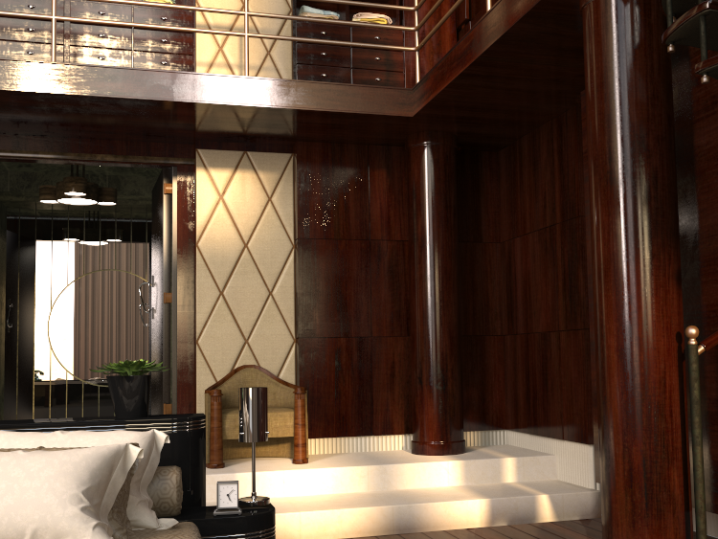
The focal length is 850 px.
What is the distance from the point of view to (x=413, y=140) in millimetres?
5158

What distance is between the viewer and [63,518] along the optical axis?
2.04m

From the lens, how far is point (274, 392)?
4994 mm

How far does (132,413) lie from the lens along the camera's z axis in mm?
2913

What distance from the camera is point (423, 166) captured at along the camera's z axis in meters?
5.11

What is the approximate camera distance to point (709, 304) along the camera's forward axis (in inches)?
118

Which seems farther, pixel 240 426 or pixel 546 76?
pixel 546 76

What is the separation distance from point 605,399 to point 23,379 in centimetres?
507

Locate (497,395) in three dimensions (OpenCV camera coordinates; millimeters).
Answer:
(896, 818, 5445)

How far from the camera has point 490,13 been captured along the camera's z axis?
3740 millimetres

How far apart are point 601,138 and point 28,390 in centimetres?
518

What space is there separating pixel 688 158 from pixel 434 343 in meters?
2.19

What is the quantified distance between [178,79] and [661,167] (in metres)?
2.61

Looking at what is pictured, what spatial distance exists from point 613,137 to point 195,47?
10.3 ft

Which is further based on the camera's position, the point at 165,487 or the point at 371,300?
the point at 371,300

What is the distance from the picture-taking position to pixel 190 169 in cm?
534

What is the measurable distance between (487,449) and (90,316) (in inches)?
135

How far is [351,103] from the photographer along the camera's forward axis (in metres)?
4.72

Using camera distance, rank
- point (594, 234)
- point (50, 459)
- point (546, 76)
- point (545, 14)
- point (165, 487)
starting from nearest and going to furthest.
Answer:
point (50, 459) → point (165, 487) → point (594, 234) → point (545, 14) → point (546, 76)

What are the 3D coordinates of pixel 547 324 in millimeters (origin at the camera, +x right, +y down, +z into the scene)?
(1095, 317, 4896)

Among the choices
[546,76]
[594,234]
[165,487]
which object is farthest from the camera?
[546,76]

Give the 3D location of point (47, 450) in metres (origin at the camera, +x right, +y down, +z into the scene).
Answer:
(-0.85, 0.50, 2.35)

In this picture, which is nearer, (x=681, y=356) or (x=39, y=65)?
(x=681, y=356)
